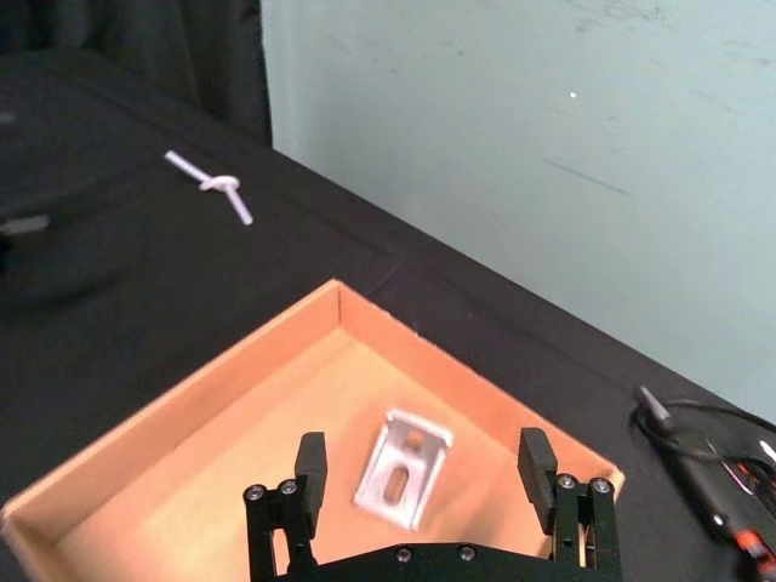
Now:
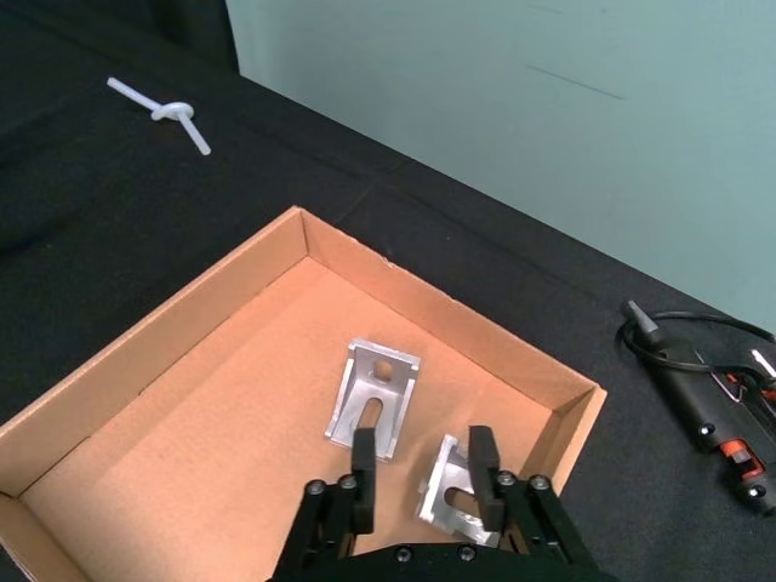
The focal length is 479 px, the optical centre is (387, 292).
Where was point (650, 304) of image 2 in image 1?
[661, 391]
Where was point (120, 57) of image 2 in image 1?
[174, 132]
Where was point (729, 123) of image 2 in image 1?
[728, 222]
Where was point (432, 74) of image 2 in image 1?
[451, 160]
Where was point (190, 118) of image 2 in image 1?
[236, 190]
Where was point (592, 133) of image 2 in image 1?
[600, 223]
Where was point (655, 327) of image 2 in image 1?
[667, 414]
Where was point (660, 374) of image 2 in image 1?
[673, 460]
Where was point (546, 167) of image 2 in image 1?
[556, 251]
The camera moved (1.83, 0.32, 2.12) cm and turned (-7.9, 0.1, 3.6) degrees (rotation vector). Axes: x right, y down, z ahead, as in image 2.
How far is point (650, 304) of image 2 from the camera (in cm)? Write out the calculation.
Same point in image 1: (661, 391)
Lens distortion: small
With the camera's turn undone = (661, 391) rotated by (7.9, -0.1, -3.6) degrees = (659, 307)
Parallax in x = 659 - 650 = 9 px, too small to triangulate
Depth by eye: about 30.9 cm
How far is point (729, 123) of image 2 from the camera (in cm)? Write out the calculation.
Same point in image 1: (728, 222)
Lens distortion: small
With the camera's turn undone = (728, 222) rotated by (7.9, -0.1, -3.6) degrees = (731, 131)
Parallax in y = 131 - 123 = 8 px, too small to triangulate
Depth by eye: about 49.9 cm
